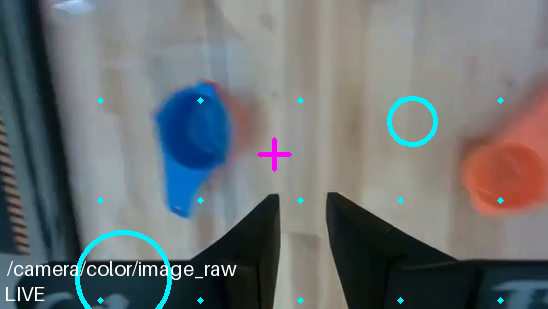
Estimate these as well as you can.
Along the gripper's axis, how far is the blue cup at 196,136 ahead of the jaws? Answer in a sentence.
Measured along the approach axis, the fingertips are short of the blue cup at 196,136 by 19.1 centimetres.

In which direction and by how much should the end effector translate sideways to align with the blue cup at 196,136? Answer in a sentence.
The TCP must translate sideways to align with the blue cup at 196,136, by 9.7 centimetres left.

